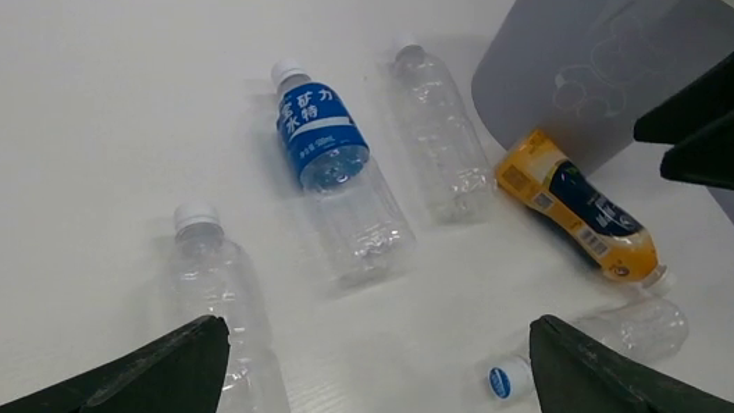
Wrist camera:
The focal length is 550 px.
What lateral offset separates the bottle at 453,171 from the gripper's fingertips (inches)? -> Seen from the wrist camera, the bottle at 453,171 is offset from the fingertips by 2.3 in right.
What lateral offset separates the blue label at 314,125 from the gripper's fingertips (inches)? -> Seen from the wrist camera, the blue label at 314,125 is offset from the fingertips by 2.4 in left.
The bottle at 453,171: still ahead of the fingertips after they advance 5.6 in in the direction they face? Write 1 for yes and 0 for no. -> 1
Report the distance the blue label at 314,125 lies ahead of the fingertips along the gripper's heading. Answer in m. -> In the pointing direction, the distance still to close between the jaws and the blue label at 314,125 is 0.273 m.
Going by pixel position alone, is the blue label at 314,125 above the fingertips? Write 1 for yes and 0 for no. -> 1.
